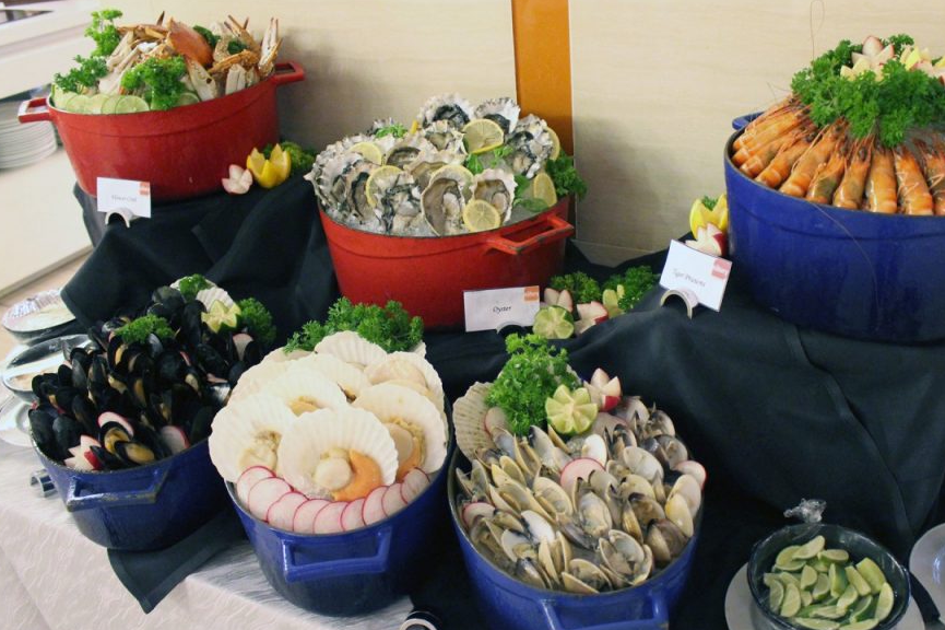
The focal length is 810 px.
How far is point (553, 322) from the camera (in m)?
1.313
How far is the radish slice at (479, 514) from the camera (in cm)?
98.0
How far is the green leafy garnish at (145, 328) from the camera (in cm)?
127.2
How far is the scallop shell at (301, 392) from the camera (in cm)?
108.2
